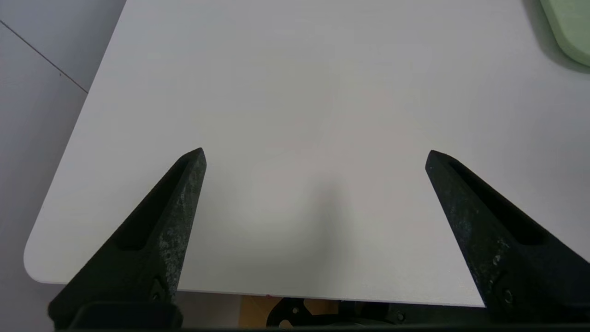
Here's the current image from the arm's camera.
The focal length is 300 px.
The spot at pixel x=319, y=36 is how far from the camera? (Unit: cm)
Answer: 28.5 cm
Who's farther from the camera here, the spot at pixel x=216, y=200 or the spot at pixel x=211, y=116?
Answer: the spot at pixel x=211, y=116
If I'm looking through this camera, how far away is the spot at pixel x=477, y=246? (Unit: cm)
Answer: 9.0 cm
As seen in the photo, which lies farther from the camera: the spot at pixel x=79, y=266 or the spot at pixel x=16, y=121?
Answer: the spot at pixel x=16, y=121
